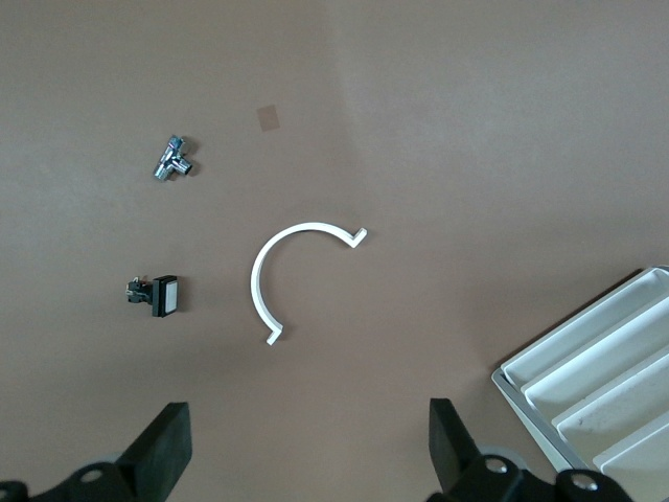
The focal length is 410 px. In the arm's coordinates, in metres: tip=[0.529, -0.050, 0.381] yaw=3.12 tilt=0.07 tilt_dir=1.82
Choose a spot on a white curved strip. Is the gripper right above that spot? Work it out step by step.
White curved strip: at (321, 227)
Where the gripper would land: (325, 257)
Gap right in the picture ~ -0.003 m
Gap up in the picture ~ 0.041 m
Picture right, in the arm's axes = (cos(yaw), sin(yaw)) = (cos(3.12), sin(3.12)) = (-1.000, 0.022)
Picture up, in the arm's axes = (-sin(yaw), cos(yaw)) = (-0.022, -1.000)
Move = gap right * picture right + gap up * picture up = -0.003 * (-1.000, 0.022) + 0.041 * (-0.022, -1.000) = (0.002, -0.041) m
New position = tip + move = (0.529, -0.050) + (0.002, -0.041) = (0.531, -0.091) m
Length of the move = sqrt(0.002**2 + (-0.041)**2) = 0.041 m
Lined up (within 0.02 m)? 0.041 >= 0.02, so no
